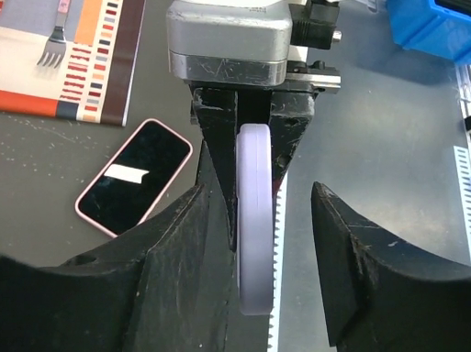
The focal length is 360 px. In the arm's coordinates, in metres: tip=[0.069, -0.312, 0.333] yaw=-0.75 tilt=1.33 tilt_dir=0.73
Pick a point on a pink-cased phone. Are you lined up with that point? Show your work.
Pink-cased phone: at (97, 225)
Going straight down, the gripper lands at: (258, 193)
Error right in the picture ≈ -0.088 m
Error up in the picture ≈ 0.046 m (measured in the arm's xy plane; from this camera angle, the point appears below the landing spot)
Picture right, in the arm's axes = (cos(yaw), sin(yaw)) = (cos(-0.75), sin(-0.75)) = (0.732, -0.682)
Picture up, in the arm's axes = (-sin(yaw), cos(yaw)) = (0.682, 0.732)
Move = error right · picture right + error up · picture up = -0.088 · (0.732, -0.682) + 0.046 · (0.682, 0.732) = (-0.033, 0.094) m
New position = tip + move = (0.069, -0.312) + (-0.033, 0.094) = (0.036, -0.218) m
Length of the move = √((-0.033)² + 0.094²) = 0.100 m
Lined up (within 0.02 m)? 0.100 ≥ 0.02, so no
